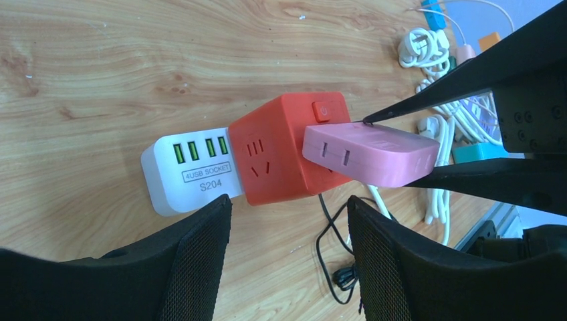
How far off is point <402, 239> from whoever took this picture?
1. 20.8 cm
2. 8.9 cm
3. 13.6 cm
2

What's the straight distance from point <149, 173> over to point <542, 35>?
1. 20.2 cm
2. 9.2 cm
1

What is the Euclidean distance between point <471, 56> and point <327, 155>?
1. 33.3 cm
2. 91.1 cm
3. 55.1 cm
4. 150.8 cm
3

Checking: how far is point <542, 35> from my camera right now?
1. 45.4 cm
2. 17.3 cm
3. 28.0 cm
4. 10.7 cm
4

Check which of point <149, 173> and point <404, 29> is farther from the camera.
1. point <404, 29>
2. point <149, 173>
1

Estimate how far from the lens point <220, 90> is.
1. 24.4 cm
2. 37.8 cm
1

